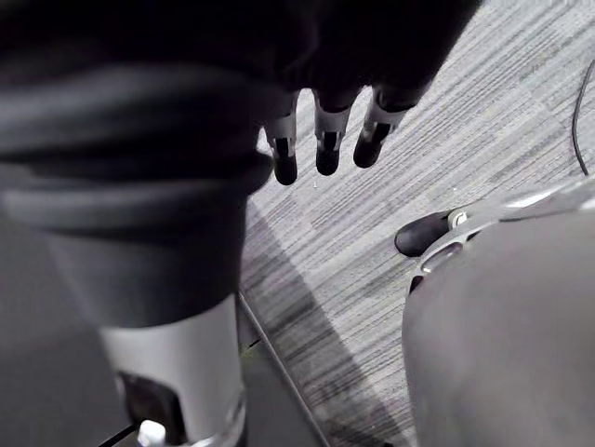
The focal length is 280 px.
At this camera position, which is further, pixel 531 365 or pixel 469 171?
pixel 469 171

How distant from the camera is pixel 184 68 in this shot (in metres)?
0.040

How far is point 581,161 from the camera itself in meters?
0.466

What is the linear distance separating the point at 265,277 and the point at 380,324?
0.280 metres

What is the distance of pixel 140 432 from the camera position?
0.073 m

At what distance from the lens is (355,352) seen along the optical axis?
59.4cm

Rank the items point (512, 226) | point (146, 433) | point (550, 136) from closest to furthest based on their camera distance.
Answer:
1. point (146, 433)
2. point (512, 226)
3. point (550, 136)

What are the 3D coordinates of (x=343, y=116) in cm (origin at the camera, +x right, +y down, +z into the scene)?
(2.7, -5.9, 14.4)

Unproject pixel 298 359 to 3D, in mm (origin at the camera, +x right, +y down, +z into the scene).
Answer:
(21, 290, 643)

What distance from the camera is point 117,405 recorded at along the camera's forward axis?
0.200 meters

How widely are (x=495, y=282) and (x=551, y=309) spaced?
0.032 m

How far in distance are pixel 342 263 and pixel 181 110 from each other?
0.589 m

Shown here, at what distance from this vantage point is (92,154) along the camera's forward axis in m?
0.043

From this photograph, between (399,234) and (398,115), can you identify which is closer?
(398,115)

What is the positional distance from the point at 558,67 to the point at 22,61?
2.354 ft

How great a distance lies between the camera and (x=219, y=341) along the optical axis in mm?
73

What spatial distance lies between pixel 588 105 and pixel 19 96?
714 millimetres

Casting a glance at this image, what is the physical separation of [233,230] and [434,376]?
12.8 centimetres

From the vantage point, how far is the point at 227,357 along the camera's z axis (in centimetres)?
7.7

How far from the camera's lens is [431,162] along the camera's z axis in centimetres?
55.2

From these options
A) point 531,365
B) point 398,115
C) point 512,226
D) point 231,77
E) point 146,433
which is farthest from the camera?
point 512,226

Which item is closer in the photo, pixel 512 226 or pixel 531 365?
pixel 531 365

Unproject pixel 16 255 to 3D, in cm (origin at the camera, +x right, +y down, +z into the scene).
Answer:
(-20.4, 1.7, 20.8)
